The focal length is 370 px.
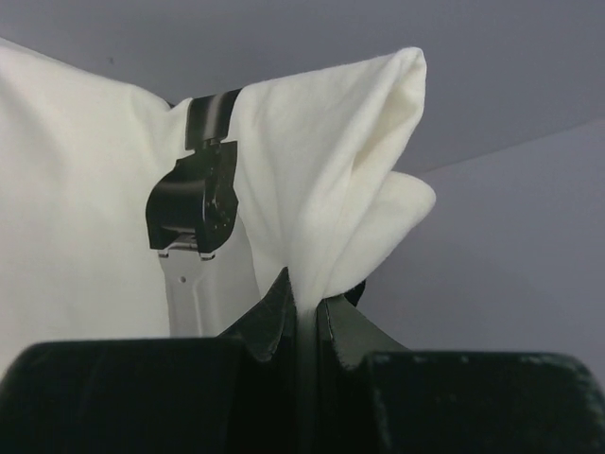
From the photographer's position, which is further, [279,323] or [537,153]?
[537,153]

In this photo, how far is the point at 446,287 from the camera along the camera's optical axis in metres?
0.298

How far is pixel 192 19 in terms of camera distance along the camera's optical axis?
0.212m

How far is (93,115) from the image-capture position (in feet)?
0.711

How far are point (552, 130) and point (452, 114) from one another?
68 millimetres

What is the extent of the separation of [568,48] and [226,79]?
7.96 inches

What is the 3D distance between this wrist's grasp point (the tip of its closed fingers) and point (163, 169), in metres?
0.119

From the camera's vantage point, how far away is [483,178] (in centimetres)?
29.3

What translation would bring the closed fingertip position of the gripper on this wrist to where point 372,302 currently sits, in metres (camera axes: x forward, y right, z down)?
(0.216, 0.063, 0.050)

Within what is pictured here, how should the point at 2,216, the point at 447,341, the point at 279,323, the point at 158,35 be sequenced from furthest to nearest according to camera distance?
the point at 447,341
the point at 158,35
the point at 2,216
the point at 279,323

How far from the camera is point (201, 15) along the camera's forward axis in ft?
0.684

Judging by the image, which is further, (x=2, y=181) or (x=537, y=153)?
(x=537, y=153)

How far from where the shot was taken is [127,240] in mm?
219

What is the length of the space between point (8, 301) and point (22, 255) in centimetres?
2.5

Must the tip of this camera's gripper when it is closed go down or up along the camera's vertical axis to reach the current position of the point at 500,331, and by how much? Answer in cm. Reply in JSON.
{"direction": "down", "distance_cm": 5.0}

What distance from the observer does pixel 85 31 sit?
0.235m

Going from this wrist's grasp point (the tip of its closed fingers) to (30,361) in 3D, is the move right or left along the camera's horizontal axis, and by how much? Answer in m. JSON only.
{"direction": "left", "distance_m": 0.024}

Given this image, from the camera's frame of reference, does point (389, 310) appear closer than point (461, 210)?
No

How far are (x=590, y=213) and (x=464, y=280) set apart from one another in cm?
9.4

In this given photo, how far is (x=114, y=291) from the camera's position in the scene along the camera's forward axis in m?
0.215

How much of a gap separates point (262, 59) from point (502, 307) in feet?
0.755

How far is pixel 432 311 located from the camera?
0.996 feet

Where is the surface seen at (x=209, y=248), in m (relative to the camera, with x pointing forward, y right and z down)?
(0.165, -0.045, 0.007)

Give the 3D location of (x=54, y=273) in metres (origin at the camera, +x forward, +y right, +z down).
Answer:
(0.207, -0.144, 0.023)

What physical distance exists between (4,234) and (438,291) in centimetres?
29.5

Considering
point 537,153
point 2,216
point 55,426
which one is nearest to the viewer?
point 55,426

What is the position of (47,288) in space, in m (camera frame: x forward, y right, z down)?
(0.206, -0.147, 0.031)
